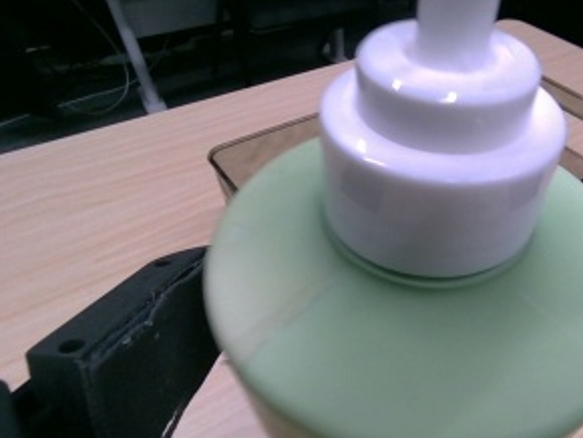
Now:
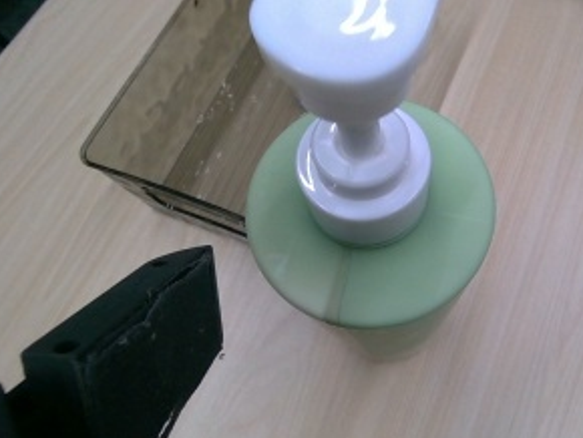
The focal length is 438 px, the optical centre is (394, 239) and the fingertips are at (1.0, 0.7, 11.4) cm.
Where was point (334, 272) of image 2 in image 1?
[299, 287]
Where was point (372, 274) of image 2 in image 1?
[350, 317]
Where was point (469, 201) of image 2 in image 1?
out of view
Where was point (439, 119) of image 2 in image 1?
[580, 187]
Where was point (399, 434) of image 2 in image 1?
out of view
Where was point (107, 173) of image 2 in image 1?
[217, 175]
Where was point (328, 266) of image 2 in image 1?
[296, 271]
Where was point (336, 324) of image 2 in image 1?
[241, 376]
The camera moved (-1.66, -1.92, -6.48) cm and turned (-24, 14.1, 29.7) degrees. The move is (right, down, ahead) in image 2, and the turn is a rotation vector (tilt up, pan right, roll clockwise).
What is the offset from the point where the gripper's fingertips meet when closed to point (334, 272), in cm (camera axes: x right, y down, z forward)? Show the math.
Same point in image 1: (299, 287)
Lens distortion: small
With the camera's turn undone = (299, 287) rotated by (24, -14.1, -29.7) degrees = (170, 180)
Disparity in x = 170 - 334 = -164 px
Pixels from centre = 170 - 394 = -224 px
Depth = (focal length * move right - pixels from centre * move ahead) / disparity = (438 * (-1.66) - (-224) * (-6.48)) / (-164) = (-727.08 - 1451.52) / (-164) = -2178.6 / (-164) = 13.3 cm
Right of the camera = (x - centre x) * depth / focal length = (334 - 394) * 13.3 / 438 = -1.8 cm
Down from the camera = (y - centre y) * depth / focal length = (272 - 239) * 13.3 / 438 = 1.0 cm
Offset = (right, down, depth) - fingertips = (-1.8, 1.0, 13.3) - (1.0, 0.7, 11.4) = (-2.8, 0.3, 1.9) cm
Between the fingers? no
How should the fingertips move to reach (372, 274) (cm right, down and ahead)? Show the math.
Same point in image 1: (350, 317)
Lens distortion: small
With the camera's turn undone = (350, 317) rotated by (24, -14.1, -29.7) degrees = (239, 179)
Disparity in x = 239 - 372 = -133 px
Pixels from centre = 239 - 394 = -155 px
Depth = (focal length * move right - pixels from centre * move ahead) / disparity = (438 * (-1.66) - (-155) * (-6.48)) / (-133) = (-727.08 - 1004.4) / (-133) = -1731.48 / (-133) = 13.0 cm
Right of the camera = (x - centre x) * depth / focal length = (372 - 394) * 13.0 / 438 = -0.7 cm
Down from the camera = (y - centre y) * depth / focal length = (274 - 239) * 13.0 / 438 = 1.0 cm
Offset = (right, down, depth) - fingertips = (-0.7, 1.0, 13.0) - (1.0, 0.7, 11.4) = (-1.7, 0.3, 1.6) cm
Between the fingers? maybe
